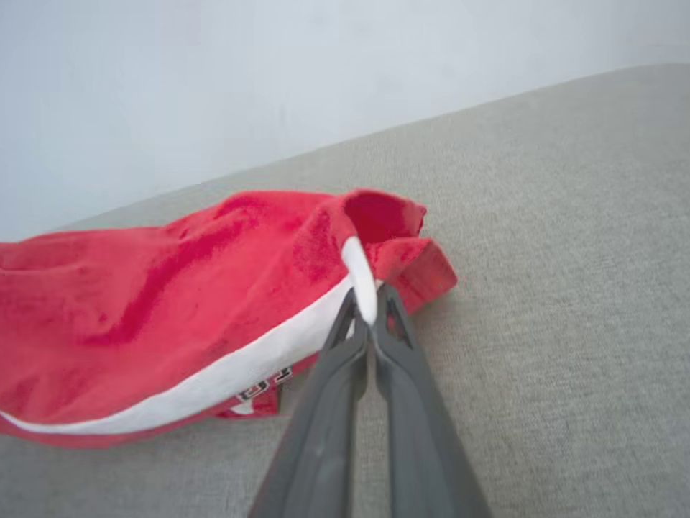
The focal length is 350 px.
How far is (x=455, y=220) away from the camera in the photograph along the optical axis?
227 millimetres

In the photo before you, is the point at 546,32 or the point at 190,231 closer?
the point at 190,231

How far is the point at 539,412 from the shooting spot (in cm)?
13.3

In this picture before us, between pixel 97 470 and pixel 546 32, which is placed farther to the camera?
pixel 546 32

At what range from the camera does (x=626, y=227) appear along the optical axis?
7.10 inches

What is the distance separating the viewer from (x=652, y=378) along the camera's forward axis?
0.412 ft

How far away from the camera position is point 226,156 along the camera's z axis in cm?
62.9

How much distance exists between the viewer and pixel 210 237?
0.711 feet

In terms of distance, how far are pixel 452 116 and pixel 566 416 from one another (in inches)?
12.67

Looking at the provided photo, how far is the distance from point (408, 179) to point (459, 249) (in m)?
0.098

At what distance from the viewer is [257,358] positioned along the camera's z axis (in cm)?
13.5

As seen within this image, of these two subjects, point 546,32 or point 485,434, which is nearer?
point 485,434

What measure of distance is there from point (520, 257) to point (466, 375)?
7.8 cm

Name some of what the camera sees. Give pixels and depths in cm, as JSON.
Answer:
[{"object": "garment", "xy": [213, 301], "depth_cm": 19.0}]

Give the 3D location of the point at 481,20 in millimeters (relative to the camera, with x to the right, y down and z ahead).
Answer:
(190, -331, 485)

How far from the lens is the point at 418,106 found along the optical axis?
0.559 meters

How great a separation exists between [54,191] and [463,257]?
777 millimetres

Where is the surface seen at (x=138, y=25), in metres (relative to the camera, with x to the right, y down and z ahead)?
(-0.281, -0.318, 0.523)
